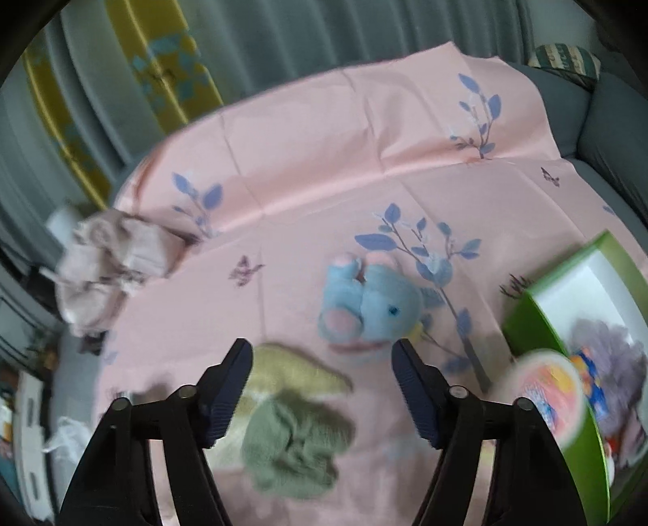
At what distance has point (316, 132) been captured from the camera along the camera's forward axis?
0.38 meters

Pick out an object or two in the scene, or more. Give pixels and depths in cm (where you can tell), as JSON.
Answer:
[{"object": "pink packet", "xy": [543, 397]}, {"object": "green box", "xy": [545, 322]}, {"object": "grey-green cloth", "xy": [295, 445], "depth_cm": 16.8}, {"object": "elephant", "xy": [364, 307], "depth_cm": 21.1}]

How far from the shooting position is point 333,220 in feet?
1.23

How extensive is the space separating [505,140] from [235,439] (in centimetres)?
64.5

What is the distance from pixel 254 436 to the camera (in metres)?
0.17

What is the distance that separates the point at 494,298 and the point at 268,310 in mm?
266

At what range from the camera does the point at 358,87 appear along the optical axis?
348mm

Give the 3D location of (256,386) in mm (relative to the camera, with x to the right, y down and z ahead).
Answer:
(-59, 99, 205)

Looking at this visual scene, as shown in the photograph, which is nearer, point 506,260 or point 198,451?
point 198,451

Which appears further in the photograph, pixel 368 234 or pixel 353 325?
pixel 368 234

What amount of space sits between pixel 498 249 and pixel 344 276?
207 mm

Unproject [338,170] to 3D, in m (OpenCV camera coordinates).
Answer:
(0.030, -0.191, 0.421)

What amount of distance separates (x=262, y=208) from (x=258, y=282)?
181 mm

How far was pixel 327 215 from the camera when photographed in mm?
385

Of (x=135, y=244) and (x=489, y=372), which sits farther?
(x=135, y=244)

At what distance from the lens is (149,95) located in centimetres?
51.3

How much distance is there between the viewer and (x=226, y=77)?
579 mm

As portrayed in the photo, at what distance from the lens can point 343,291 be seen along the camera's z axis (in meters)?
0.22
